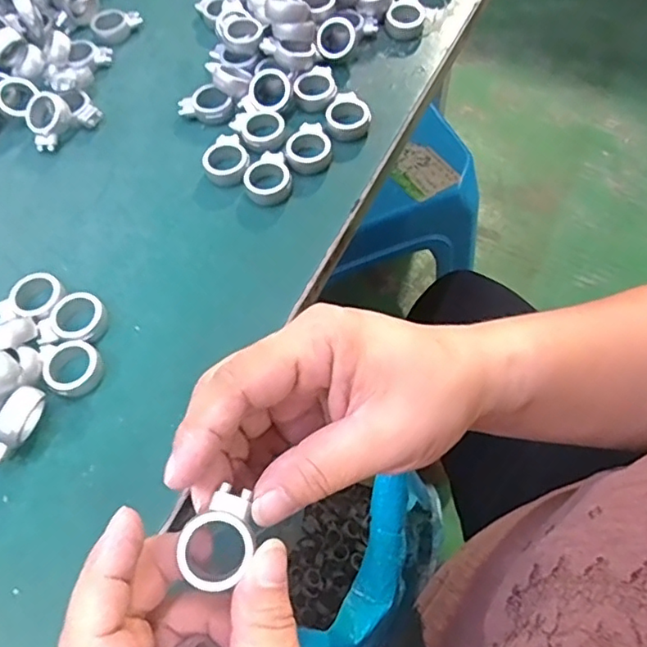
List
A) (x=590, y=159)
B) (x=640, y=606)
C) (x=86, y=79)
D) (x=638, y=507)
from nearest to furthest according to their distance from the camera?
(x=640, y=606) → (x=638, y=507) → (x=86, y=79) → (x=590, y=159)

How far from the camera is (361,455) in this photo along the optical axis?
199 mm

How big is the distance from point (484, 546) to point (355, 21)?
1.096 ft

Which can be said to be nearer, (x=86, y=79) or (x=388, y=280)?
(x=86, y=79)

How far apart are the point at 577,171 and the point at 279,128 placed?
3.522ft

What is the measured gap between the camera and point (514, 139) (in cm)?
127.3

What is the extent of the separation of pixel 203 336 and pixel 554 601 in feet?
0.614

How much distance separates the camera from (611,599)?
7.29 inches

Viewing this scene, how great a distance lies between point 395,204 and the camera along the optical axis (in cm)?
63.9

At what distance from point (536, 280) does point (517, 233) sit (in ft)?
0.349

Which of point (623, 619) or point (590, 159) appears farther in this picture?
point (590, 159)

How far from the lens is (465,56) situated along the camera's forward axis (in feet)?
4.567

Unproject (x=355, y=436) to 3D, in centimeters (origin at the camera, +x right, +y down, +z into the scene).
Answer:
(1.1, 4.0, 20.0)

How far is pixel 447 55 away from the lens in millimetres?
374

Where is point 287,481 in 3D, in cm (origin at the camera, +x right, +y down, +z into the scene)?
(-1.3, 5.5, 20.0)

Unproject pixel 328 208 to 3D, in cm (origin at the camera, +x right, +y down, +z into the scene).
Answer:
(0.2, -6.4, 31.9)

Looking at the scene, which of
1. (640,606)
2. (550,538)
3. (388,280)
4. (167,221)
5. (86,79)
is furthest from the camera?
(388,280)

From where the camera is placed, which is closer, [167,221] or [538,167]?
[167,221]

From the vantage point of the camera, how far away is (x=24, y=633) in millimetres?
224

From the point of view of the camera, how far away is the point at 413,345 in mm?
210

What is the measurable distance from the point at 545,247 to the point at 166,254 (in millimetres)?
1009

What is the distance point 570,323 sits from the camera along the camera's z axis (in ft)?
0.836

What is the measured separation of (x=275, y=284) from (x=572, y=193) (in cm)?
107.9
